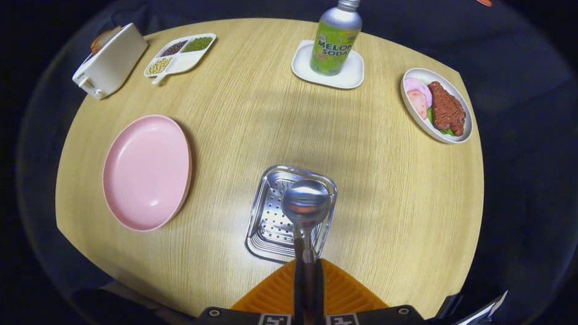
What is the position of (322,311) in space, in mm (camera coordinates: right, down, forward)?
(13, 77, 66)

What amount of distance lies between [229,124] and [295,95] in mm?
122

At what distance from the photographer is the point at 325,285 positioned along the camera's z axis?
9.2cm

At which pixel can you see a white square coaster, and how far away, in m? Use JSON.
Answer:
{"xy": [355, 74], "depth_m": 0.335}

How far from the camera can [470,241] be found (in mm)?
258

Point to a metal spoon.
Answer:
[305, 203]

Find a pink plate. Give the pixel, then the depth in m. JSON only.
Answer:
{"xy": [147, 172], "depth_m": 0.282}

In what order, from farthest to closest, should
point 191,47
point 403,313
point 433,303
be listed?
point 191,47, point 433,303, point 403,313

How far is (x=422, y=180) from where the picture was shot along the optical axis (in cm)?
29.1

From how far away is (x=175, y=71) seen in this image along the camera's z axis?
0.329m

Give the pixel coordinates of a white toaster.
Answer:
[111,68]

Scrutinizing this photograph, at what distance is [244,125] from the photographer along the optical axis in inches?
12.27

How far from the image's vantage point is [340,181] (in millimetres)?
291

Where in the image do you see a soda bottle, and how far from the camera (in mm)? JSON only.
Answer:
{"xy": [336, 36], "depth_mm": 227}

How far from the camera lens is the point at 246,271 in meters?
0.257

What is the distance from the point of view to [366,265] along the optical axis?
0.839ft

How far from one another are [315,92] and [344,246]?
0.961 feet

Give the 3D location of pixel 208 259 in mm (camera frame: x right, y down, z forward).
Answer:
(-130, 168, 261)

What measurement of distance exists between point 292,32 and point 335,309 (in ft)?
1.767

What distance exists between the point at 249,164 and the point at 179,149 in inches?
4.69

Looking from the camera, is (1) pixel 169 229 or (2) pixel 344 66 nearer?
(1) pixel 169 229

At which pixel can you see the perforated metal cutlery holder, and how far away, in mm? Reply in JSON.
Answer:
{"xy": [271, 230], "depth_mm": 263}

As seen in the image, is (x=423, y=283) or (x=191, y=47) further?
(x=191, y=47)
